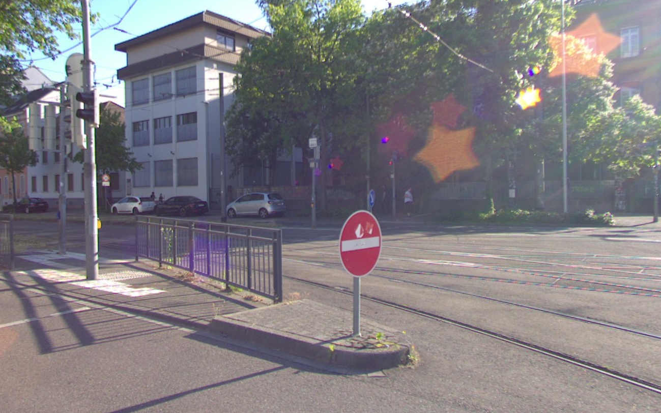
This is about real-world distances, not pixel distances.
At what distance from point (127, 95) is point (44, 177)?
1796cm

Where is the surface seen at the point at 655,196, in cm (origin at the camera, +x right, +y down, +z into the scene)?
(1407, -47, 2431)

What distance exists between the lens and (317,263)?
1088 cm

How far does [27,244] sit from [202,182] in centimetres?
2710

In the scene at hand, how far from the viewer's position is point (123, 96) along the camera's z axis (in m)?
45.7

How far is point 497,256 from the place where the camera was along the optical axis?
39.4 ft

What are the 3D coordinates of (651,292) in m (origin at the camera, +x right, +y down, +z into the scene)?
(4.44, 1.16, 7.80)

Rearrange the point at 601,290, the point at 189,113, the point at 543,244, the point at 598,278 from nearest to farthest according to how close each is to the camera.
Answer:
the point at 601,290, the point at 598,278, the point at 543,244, the point at 189,113

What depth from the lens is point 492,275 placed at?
9270 millimetres

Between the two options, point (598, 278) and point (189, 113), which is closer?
point (598, 278)

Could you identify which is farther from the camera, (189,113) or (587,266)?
(189,113)

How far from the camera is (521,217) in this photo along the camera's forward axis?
23.1 meters

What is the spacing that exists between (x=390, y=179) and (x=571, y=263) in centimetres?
2075

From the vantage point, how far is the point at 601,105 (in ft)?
92.8

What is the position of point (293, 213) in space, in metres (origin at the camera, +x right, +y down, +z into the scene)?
(-2.47, 0.42, 33.53)

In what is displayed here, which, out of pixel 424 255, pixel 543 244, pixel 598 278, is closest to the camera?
pixel 598 278

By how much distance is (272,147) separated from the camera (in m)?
34.2

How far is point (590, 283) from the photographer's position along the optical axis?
8602 millimetres

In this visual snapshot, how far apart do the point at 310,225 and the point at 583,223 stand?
11.3 metres

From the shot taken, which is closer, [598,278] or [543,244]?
[598,278]

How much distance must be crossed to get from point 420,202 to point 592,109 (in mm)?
9979

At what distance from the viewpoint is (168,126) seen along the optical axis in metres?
42.6

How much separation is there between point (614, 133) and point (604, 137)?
103 centimetres
